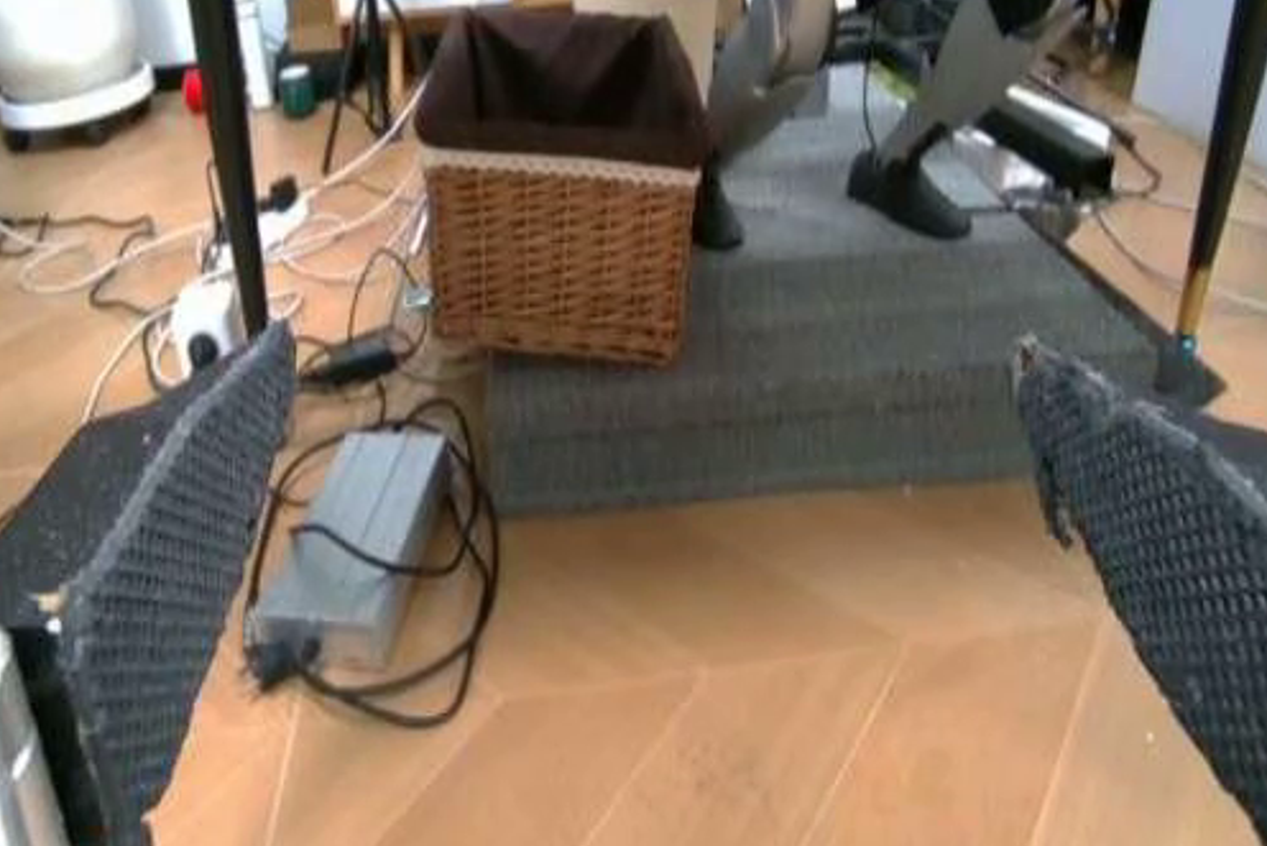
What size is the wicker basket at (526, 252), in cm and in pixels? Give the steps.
Actual size ≈ 28.4 cm
Endpoints: (436, 243), (685, 268)
Apparent size = √((685 - 436)² + (268 - 243)²) = 250 px
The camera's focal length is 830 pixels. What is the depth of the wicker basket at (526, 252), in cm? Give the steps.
Depth = focal length · actual size / apparent size = 830 · 28.4 / 250 = 94.3 cm
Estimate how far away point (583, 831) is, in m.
0.695
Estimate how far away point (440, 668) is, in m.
0.827
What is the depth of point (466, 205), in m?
0.917
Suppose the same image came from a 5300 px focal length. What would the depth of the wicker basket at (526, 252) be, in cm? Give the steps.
Depth = focal length · actual size / apparent size = 5300 · 28.4 / 250 = 602.1 cm
